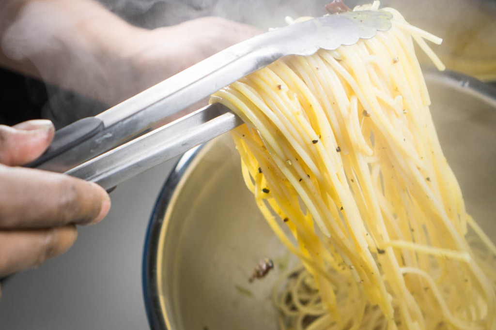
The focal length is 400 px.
Measured in 3D, the distance from the metal tongs at pixel x=136, y=117 to the spot at pixel x=28, y=255 is 0.080 m.
The metal tongs at pixel x=136, y=117 sits 0.195 m from the camera.
The distance from the camera to the spot at pixel x=159, y=145 is 0.210 m.
The spot at pixel x=28, y=255 sits 0.182 m from the camera.
The distance from the camera to the spot at pixel x=42, y=247 is 0.187 m.
The 3D distance between the spot at pixel x=317, y=37 and the spot at pixel x=159, y=145 comes to 0.111 m.
From the viewpoint of this photo, the spot at pixel x=317, y=37 is 0.232 m away.
